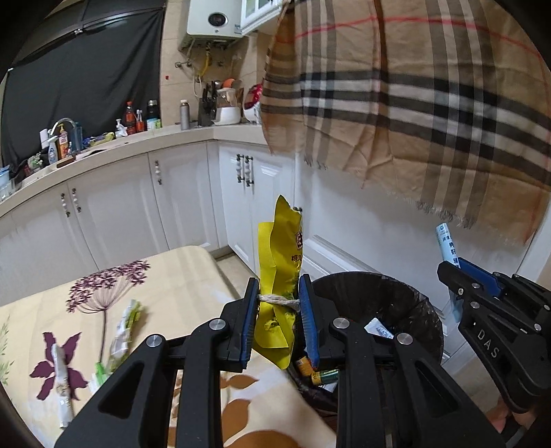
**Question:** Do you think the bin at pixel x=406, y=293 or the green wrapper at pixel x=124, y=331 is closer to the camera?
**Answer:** The green wrapper

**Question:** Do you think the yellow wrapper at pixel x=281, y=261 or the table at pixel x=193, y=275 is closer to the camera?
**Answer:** The yellow wrapper

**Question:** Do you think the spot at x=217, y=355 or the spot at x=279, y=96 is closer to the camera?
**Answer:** The spot at x=217, y=355

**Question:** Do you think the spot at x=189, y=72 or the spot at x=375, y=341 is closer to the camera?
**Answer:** The spot at x=375, y=341

